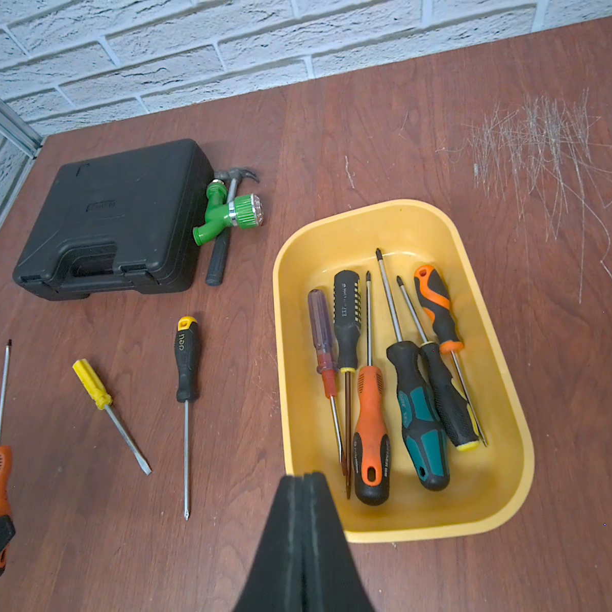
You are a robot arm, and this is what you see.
Question: To slide the orange-and-black handle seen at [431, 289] away from the centre of the photo, which side of it should I push, right or left?
Answer: left

Question: Suppose the image is cut down the middle and the two halves trade places. Would the orange-and-black handle then sit in the left-hand half?
Answer: yes

Question: If the camera panned left, would the storage box seen at [407, 228]'s distance from the centre of the view grow?
Answer: yes

